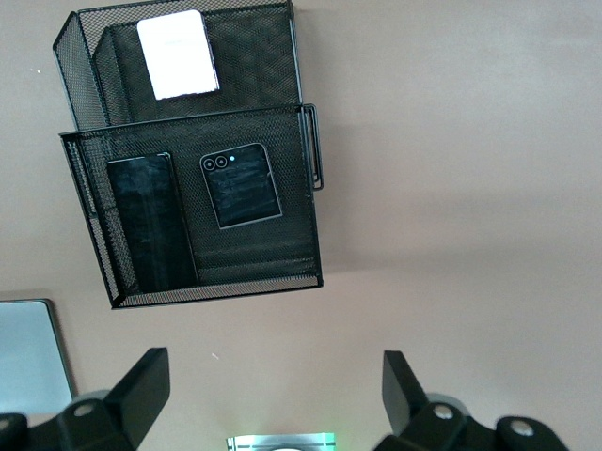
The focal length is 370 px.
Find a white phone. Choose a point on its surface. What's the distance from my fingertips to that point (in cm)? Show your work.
Where the fingertips would meet: at (279, 359), depth: about 16.4 cm
White phone: at (180, 53), depth: about 40.6 cm
Forward = object depth - fingertip depth = 40.6 - 16.4 = 24.2 cm
Right of the fingertips: about -12.8 cm
Down from the fingertips: about -25.6 cm
Total distance = sqrt(forward^2 + right^2 + down^2) = sqrt(24.2^2 + (-12.8)^2 + (-25.6)^2) = 37.5 cm
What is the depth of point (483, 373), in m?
0.616
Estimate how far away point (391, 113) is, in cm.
50.3
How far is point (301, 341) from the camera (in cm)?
59.8
